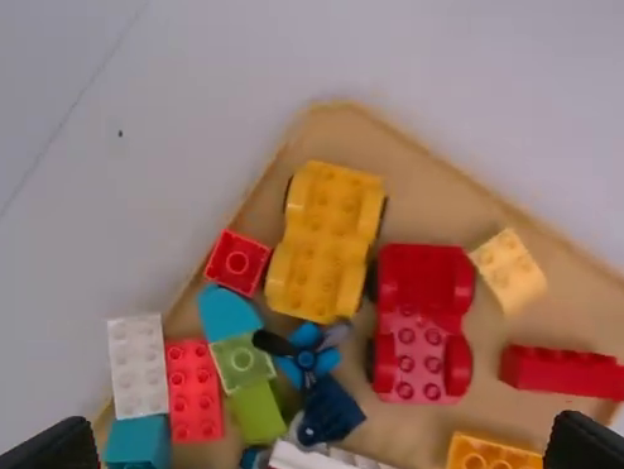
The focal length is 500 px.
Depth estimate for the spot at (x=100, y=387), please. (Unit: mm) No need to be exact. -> Looks like 324 millimetres.
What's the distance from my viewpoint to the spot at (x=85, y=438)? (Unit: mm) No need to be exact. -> It's roughly 90 millimetres from the lens.
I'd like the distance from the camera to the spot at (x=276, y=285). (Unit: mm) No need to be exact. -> 296 millimetres, roughly.
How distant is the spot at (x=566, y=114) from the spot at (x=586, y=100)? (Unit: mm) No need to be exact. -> Estimated: 17 millimetres.
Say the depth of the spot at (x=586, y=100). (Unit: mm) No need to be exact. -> Around 331 millimetres.
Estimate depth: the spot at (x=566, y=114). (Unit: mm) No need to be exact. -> About 331 millimetres.
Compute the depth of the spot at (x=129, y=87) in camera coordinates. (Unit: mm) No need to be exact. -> Roughly 349 millimetres.
